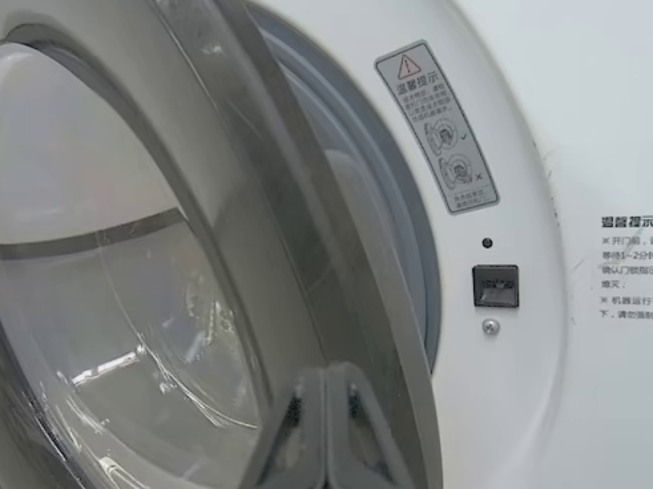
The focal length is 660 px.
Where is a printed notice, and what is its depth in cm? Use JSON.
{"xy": [415, 77], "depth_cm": 31.2}
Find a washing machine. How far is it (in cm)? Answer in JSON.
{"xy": [208, 157], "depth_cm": 17.1}
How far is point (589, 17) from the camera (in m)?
0.255
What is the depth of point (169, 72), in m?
0.168
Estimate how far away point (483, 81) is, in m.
0.293
